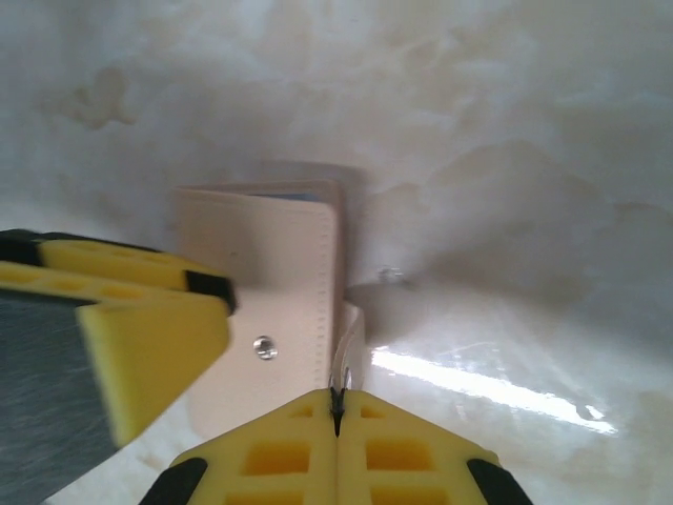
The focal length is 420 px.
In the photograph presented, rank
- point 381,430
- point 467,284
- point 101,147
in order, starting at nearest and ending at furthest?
point 381,430 → point 467,284 → point 101,147

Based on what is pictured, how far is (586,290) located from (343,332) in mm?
72

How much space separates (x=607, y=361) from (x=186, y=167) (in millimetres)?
163

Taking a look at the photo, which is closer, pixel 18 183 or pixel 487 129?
pixel 487 129

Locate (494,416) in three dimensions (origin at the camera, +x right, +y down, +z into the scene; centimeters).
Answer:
(4.9, 4.9, 12.8)

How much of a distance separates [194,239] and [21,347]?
71 millimetres

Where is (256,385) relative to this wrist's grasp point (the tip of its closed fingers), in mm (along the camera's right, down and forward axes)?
(-30, 11, 56)

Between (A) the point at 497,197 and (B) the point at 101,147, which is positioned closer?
(A) the point at 497,197

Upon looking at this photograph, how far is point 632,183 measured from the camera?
10.0 cm

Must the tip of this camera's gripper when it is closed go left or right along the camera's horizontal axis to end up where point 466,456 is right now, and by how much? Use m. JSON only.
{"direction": "right", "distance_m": 0.019}

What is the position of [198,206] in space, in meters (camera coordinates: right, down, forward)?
(-0.050, -0.018, 0.148)

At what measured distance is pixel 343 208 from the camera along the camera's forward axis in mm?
141

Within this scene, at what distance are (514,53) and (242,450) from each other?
11.3 centimetres

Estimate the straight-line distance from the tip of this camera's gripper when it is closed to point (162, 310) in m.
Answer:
0.051

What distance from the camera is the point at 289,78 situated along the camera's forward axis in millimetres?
142

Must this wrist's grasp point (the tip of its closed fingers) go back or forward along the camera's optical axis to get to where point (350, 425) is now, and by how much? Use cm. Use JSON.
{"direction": "back", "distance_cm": 2.0}

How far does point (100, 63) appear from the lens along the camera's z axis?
18.8cm

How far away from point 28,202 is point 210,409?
17.7cm

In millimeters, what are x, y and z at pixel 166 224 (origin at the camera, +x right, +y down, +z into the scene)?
(-77, -15, 186)

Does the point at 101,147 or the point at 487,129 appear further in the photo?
the point at 101,147

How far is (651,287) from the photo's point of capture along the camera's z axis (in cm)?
10.2

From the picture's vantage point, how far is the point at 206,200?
145 millimetres

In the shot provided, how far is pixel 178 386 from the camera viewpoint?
0.108 meters

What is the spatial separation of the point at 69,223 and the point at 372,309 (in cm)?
18.2

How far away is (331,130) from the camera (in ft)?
0.452

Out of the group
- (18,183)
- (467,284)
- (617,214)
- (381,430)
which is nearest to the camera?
(381,430)

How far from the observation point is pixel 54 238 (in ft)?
0.462
